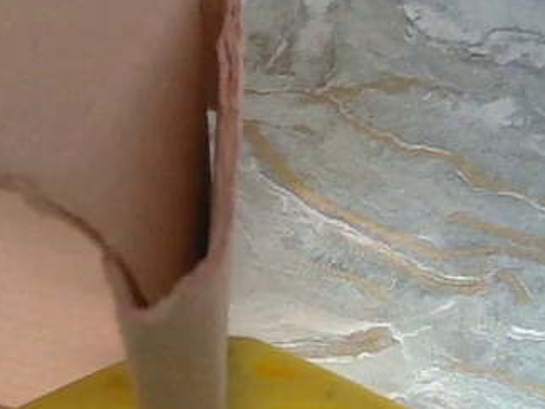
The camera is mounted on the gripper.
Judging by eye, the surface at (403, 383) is 14.0 cm from the camera.
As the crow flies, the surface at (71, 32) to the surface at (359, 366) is 9.9 cm.
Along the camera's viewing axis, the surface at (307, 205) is 12.3 cm out.
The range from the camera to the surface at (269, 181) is 12.1 cm.
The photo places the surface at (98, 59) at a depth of 5.8 cm.
